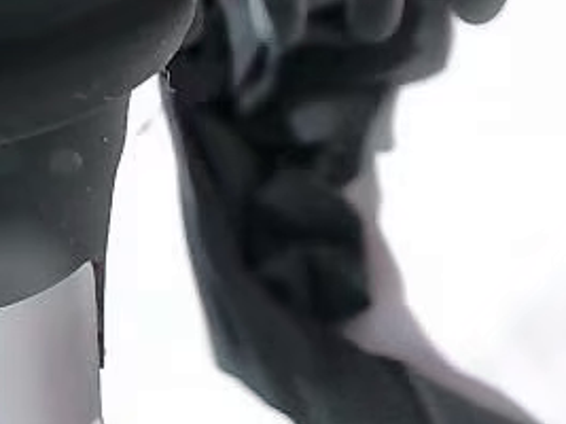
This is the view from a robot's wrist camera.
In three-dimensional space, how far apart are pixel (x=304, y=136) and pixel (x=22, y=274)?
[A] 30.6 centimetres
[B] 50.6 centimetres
A

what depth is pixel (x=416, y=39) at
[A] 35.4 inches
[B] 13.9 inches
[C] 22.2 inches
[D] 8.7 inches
B

